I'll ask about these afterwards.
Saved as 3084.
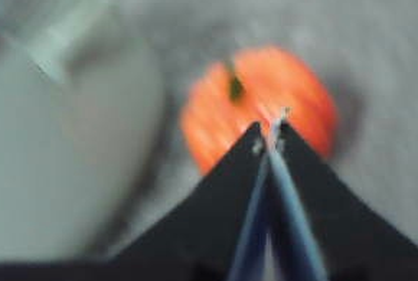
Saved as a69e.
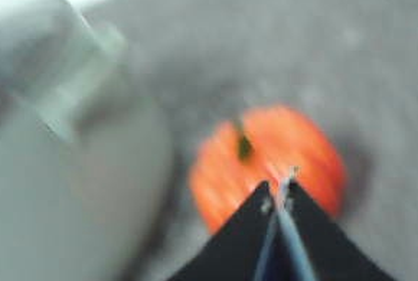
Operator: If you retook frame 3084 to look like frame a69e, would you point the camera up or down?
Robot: up
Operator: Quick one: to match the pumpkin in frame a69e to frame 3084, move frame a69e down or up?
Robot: up
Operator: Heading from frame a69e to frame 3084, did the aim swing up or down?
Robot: down
